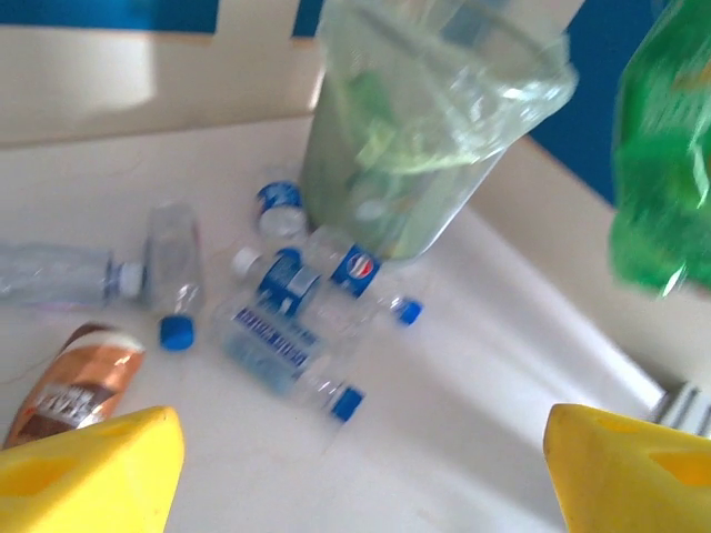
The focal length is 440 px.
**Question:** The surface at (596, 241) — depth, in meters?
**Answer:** Depth: 0.707 meters.

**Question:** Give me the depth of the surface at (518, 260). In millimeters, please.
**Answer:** The camera is 717 millimeters from the surface at (518, 260).

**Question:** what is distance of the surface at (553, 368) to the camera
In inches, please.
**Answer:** The depth is 22.9 inches.

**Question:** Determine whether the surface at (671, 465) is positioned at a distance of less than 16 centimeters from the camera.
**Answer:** yes

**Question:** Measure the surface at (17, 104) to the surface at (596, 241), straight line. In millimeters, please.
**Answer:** approx 827 millimeters

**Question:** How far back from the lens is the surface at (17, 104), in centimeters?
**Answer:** Close to 50.9 centimeters.

